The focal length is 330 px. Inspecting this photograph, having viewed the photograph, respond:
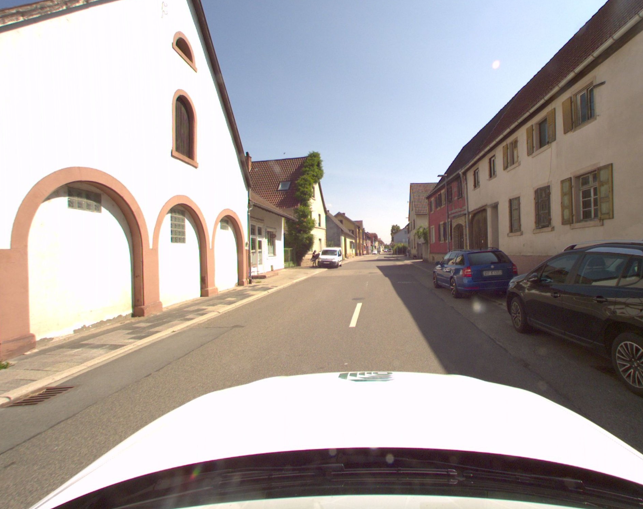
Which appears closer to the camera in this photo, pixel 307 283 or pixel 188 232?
pixel 188 232

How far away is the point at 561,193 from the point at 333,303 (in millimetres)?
7888

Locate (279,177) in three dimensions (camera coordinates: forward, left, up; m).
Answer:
(33.37, 4.04, 7.53)

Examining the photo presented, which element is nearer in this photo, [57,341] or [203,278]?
[57,341]

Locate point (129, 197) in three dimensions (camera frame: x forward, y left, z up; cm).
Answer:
(824, 439, 131)

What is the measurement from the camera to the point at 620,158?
718 centimetres

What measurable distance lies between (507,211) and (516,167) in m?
1.91

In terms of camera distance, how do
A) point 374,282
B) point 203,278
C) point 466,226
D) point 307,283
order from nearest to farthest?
point 203,278 → point 374,282 → point 307,283 → point 466,226

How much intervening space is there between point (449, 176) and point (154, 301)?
22.0 meters

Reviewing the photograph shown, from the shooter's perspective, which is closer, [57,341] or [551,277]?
[551,277]

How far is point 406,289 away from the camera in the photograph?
11755 millimetres

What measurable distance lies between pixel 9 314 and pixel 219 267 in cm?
797

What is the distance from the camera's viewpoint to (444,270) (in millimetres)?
10690

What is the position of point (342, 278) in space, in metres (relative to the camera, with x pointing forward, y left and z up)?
(17.06, -1.17, -1.23)

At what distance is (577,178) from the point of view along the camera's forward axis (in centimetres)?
892

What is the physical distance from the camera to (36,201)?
19.9 feet

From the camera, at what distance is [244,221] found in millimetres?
15561

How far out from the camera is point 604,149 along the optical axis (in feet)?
25.4

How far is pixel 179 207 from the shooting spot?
35.6ft

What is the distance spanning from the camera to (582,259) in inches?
153

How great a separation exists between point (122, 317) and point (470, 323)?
776 centimetres

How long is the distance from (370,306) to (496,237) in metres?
10.4

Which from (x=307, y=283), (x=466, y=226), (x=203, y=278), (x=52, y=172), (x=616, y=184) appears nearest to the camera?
(x=52, y=172)
